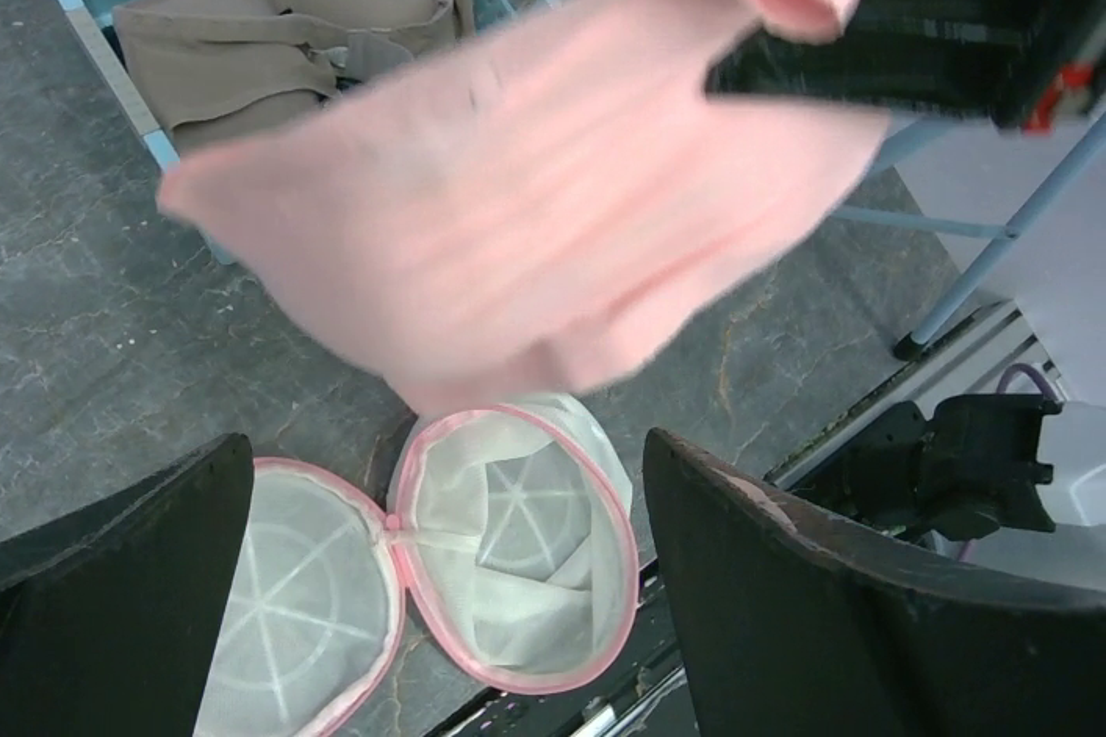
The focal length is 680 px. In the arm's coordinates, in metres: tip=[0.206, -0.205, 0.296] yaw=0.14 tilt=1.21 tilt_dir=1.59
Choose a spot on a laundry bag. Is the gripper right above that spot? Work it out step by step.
Laundry bag: pixel (504, 545)
Going straight down, the gripper lands at: (305, 530)
Gap right in the image ≈ 0.124 m
Gap up in the image ≈ -0.008 m
Image right, in the arm's axes = (cos(yaw), sin(yaw)) = (cos(0.14), sin(0.14)) = (0.990, 0.140)
Image up, in the arm's axes = (-sin(yaw), cos(yaw)) = (-0.140, 0.990)
Move = gap right × image right + gap up × image up = 0.124 × (0.990, 0.140) + (-0.008) × (-0.140, 0.990) = (0.124, 0.009) m
Goal = tip + move = (0.206, -0.205) + (0.124, 0.009) = (0.330, -0.196) m
Distance to move = √(0.124² + 0.009²) = 0.124 m
Lined up (within 0.02 m)? 0.124 ≥ 0.02, so no
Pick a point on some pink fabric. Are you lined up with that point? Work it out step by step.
Pink fabric: pixel (490, 224)
Going straight down, the gripper lands at: (305, 530)
Gap right in the image ≈ 0.030 m
Gap up in the image ≈ 0.084 m
Image right, in the arm's axes = (cos(yaw), sin(yaw)) = (cos(0.14), sin(0.14)) = (0.990, 0.140)
Image up, in the arm's axes = (-sin(yaw), cos(yaw)) = (-0.140, 0.990)
Move = gap right × image right + gap up × image up = 0.030 × (0.990, 0.140) + 0.084 × (-0.140, 0.990) = (0.018, 0.087) m
Goal = tip + move = (0.206, -0.205) + (0.018, 0.087) = (0.224, -0.118) m
Distance to move = √(0.018² + 0.087²) = 0.089 m
Lined up (within 0.02 m)? 0.089 ≥ 0.02, so no
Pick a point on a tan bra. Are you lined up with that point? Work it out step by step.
Tan bra: pixel (241, 52)
Going straight down, the gripper lands at: (305, 530)
Gap right in the image ≈ -0.062 m
Gap up in the image ≈ 0.267 m
Image right, in the arm's axes = (cos(yaw), sin(yaw)) = (cos(0.14), sin(0.14)) = (0.990, 0.140)
Image up, in the arm's axes = (-sin(yaw), cos(yaw)) = (-0.140, 0.990)
Move = gap right × image right + gap up × image up = -0.062 × (0.990, 0.140) + 0.267 × (-0.140, 0.990) = (-0.099, 0.256) m
Goal = tip + move = (0.206, -0.205) + (-0.099, 0.256) = (0.107, 0.051) m
Distance to move = √((-0.099)² + 0.256²) = 0.274 m
Lined up (within 0.02 m)? 0.274 ≥ 0.02, so no
